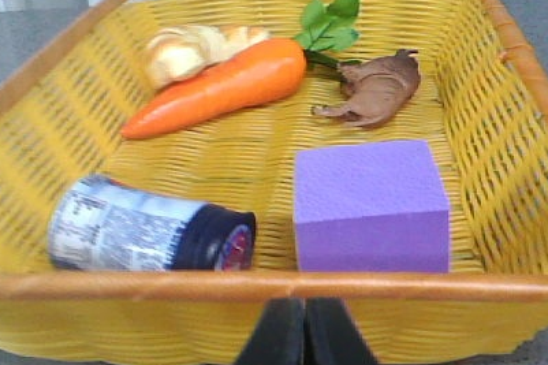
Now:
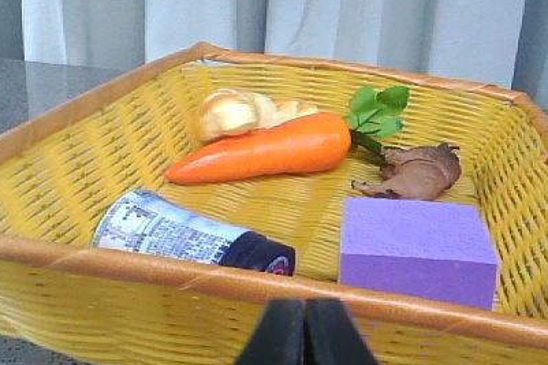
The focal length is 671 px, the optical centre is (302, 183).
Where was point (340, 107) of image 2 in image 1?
[292, 22]
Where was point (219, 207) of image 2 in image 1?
[180, 158]
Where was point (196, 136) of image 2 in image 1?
[147, 82]
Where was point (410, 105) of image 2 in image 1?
[364, 9]
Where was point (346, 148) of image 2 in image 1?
[302, 71]
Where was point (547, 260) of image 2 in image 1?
[507, 173]
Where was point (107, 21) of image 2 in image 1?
out of view
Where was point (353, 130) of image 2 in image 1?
[307, 50]
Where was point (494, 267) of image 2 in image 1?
[446, 211]
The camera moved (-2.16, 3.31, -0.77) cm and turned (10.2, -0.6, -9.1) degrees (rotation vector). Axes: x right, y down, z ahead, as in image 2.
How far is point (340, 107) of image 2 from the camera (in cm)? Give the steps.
Same point in image 1: (292, 22)
Lens distortion: small
Corrected for the turn = (292, 22) rotated by (-10.2, 0.6, 9.1) degrees = (315, 145)
Shift in y = 145 - 107 = 38 px
Pixels from centre = 145 - 183 = -38 px
Depth = (focal length * move down - pixels from centre * move ahead) / shift = (671 * 3.31 - (-38) * (-0.77)) / 38 = (2221.01 - 29.26) / 38 = 2191.75 / 38 = 57.7 cm
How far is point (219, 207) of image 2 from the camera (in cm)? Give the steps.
Same point in image 1: (180, 158)
Lens distortion: small
Corrected for the turn = (180, 158) rotated by (-10.2, 0.6, 9.1) degrees = (182, 259)
Shift in y = 259 - 207 = 52 px
Pixels from centre = 259 - 183 = 76 px
Depth = (focal length * move down - pixels from centre * move ahead) / shift = (671 * 3.31 - 76 * (-0.77)) / 52 = (2221.01 - (-58.52)) / 52 = 2279.53 / 52 = 43.8 cm
